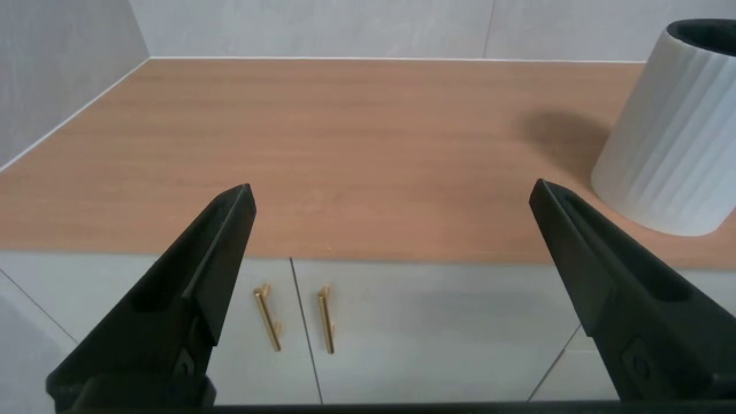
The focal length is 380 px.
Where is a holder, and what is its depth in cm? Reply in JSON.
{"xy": [679, 127], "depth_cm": 38.8}
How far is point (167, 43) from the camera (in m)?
0.877
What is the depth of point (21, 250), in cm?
46.4
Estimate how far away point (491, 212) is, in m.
0.474
